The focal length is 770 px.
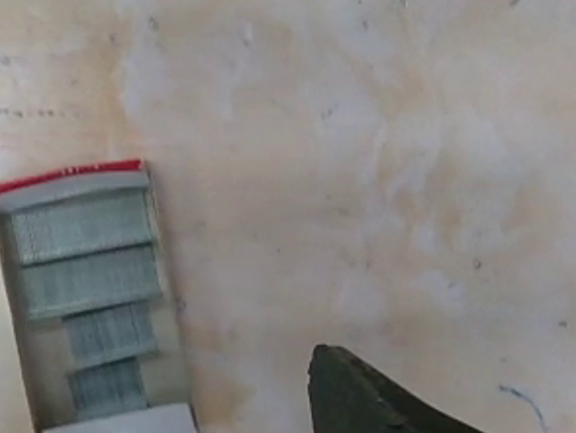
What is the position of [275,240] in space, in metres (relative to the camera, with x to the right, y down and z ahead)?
(-0.004, 0.006, 0.190)

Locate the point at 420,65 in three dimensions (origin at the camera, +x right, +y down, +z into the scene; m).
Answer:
(0.031, -0.036, 0.196)

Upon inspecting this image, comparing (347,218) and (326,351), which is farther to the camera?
(347,218)

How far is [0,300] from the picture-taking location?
6.86 inches

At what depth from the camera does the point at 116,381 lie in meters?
0.18

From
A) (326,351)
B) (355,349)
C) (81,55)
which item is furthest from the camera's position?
(355,349)

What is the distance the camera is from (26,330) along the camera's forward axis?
176mm

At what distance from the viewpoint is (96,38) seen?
177 millimetres

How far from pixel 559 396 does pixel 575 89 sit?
0.08 metres

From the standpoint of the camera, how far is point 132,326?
0.597 feet

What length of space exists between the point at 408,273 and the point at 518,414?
49 millimetres

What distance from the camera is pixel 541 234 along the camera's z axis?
0.676ft

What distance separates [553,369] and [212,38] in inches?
4.79

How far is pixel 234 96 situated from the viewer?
0.607 ft

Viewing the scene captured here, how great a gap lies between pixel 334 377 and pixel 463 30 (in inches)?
4.08

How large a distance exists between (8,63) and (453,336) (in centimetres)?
12.8

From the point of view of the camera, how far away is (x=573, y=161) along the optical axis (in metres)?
0.21

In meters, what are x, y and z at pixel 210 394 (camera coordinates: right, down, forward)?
(-0.019, 0.044, 0.188)

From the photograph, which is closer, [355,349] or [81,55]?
[81,55]

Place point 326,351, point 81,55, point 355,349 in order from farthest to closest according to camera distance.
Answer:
1. point 355,349
2. point 81,55
3. point 326,351

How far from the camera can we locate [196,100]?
18.3 cm

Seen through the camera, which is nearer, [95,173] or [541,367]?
[95,173]
